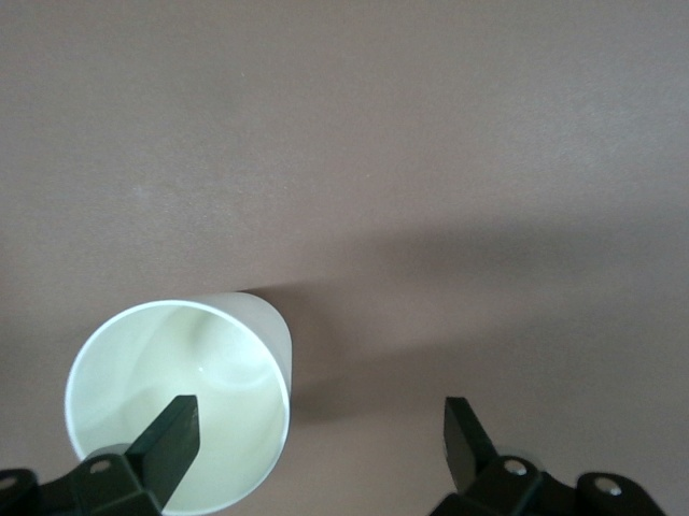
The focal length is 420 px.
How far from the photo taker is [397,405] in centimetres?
22.6

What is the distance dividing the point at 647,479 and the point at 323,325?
0.20 metres

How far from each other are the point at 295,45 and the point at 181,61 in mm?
59

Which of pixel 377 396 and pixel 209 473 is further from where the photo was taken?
pixel 377 396

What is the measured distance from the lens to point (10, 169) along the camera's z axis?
0.21 m

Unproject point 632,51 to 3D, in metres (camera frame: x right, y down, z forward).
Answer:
(0.146, -0.109, 0.212)

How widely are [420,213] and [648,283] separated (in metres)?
0.13

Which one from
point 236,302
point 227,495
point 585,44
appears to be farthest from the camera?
point 585,44

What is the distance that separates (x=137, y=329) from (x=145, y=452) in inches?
2.40

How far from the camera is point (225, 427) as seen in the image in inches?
7.62

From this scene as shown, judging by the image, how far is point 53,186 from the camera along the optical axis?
0.22m

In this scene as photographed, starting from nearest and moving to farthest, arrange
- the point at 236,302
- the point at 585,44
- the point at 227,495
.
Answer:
the point at 227,495
the point at 236,302
the point at 585,44

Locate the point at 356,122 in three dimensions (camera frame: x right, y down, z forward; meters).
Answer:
(0.005, -0.072, 0.214)

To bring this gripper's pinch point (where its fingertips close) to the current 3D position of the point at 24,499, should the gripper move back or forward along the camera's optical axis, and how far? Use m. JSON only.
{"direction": "back", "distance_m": 0.069}

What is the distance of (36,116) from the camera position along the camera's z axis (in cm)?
21.3

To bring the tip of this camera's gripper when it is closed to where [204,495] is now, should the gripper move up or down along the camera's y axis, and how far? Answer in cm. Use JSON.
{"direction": "down", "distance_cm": 2.2}

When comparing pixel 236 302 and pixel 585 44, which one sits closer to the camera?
pixel 236 302

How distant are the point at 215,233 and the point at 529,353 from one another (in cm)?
17.9

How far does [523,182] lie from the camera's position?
0.712 feet

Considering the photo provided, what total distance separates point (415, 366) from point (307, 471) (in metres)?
0.08

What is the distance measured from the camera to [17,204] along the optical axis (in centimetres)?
21.7

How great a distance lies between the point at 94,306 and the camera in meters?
0.22

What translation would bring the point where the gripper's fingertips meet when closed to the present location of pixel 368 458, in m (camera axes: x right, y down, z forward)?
(0.022, 0.046, 0.065)

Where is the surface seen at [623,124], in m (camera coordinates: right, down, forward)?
(0.143, -0.072, 0.215)

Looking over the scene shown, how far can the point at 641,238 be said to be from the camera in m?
0.22

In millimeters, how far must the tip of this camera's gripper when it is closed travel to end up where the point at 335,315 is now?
67

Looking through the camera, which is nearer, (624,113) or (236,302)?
(236,302)
